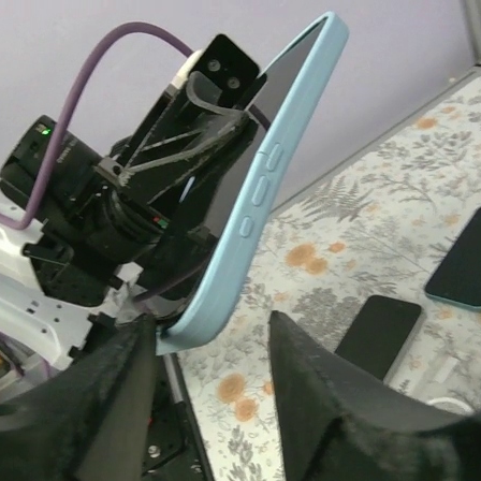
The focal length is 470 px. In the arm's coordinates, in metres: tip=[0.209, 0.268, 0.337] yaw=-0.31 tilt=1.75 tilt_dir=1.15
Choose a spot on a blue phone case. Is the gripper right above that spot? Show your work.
Blue phone case: at (199, 324)
Going straight down, the gripper lands at: (212, 319)
Error right in the image ≈ 0.000 m
Error up in the image ≈ -0.009 m
Image right, in the arm's axes = (cos(yaw), sin(yaw)) = (cos(-0.31), sin(-0.31)) = (0.952, -0.305)
Image up, in the arm's axes = (-sin(yaw), cos(yaw)) = (0.305, 0.952)
Move = error right × image right + error up × image up = 0.000 × (0.952, -0.305) + (-0.009) × (0.305, 0.952) = (-0.003, -0.009) m
Target = tip + move = (0.209, 0.268) + (-0.003, -0.009) = (0.206, 0.259) m
Length of the move = √((-0.003)² + (-0.009)²) = 0.009 m
Lined up (within 0.02 m)? 0.009 < 0.02, so yes
